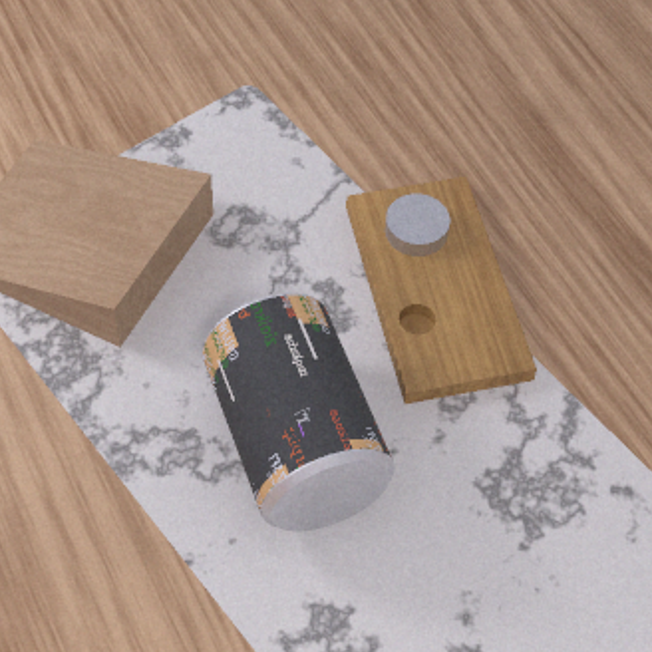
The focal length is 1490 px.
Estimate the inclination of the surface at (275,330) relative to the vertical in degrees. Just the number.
88
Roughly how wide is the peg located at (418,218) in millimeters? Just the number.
39
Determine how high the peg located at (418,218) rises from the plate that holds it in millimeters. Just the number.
12
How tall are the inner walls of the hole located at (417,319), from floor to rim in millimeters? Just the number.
10
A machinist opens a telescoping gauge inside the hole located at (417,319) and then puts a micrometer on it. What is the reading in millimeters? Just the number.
22
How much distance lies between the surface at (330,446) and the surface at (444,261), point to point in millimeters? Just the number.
186
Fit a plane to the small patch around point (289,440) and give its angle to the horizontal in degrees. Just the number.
26
